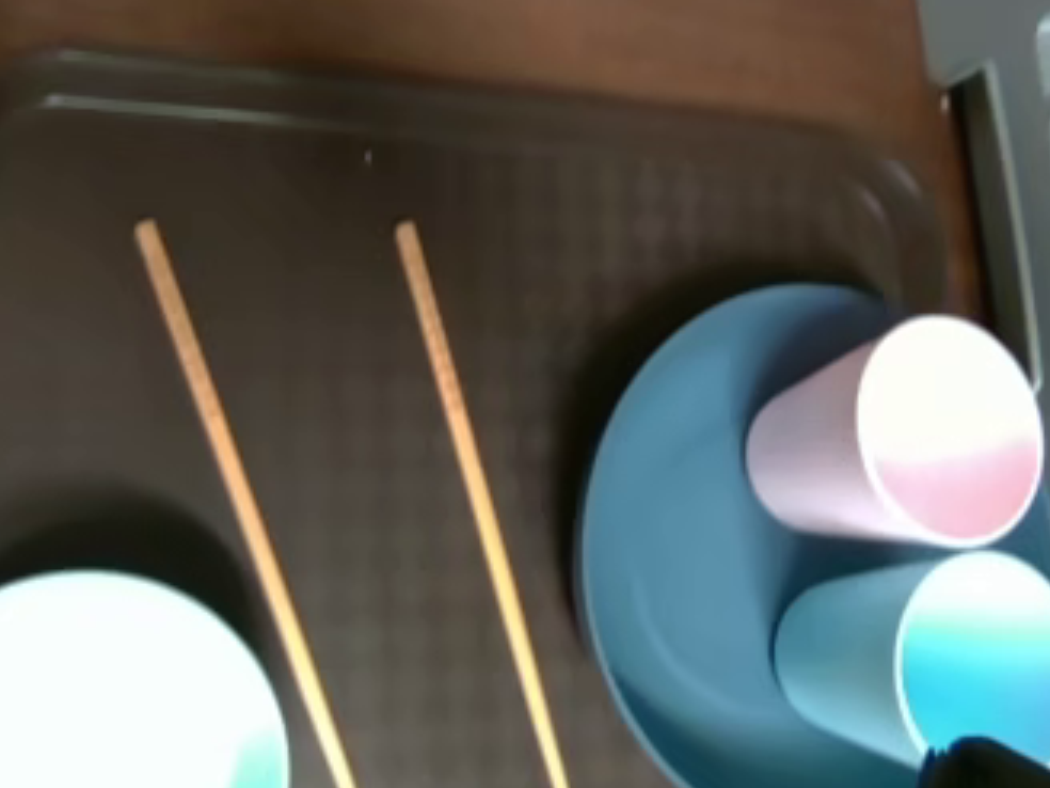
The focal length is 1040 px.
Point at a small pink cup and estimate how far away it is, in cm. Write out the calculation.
Location: (894, 443)
Edge pixels: (894, 328), (894, 539)
Size in pixels = 539 - 328 = 211 px
Actual size ≈ 6.9 cm
Distance from the camera = focal length * actual size / size in pixels = 1040 * 6.9 / 211 = 34.0 cm
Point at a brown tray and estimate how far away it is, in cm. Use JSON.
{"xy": [603, 216], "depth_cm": 41.6}
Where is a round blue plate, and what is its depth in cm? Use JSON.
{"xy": [696, 568], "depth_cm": 40.1}
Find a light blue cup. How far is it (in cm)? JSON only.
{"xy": [929, 651], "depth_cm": 37.2}
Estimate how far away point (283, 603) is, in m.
0.359
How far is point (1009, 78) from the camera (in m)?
0.426
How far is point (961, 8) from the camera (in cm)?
45.2
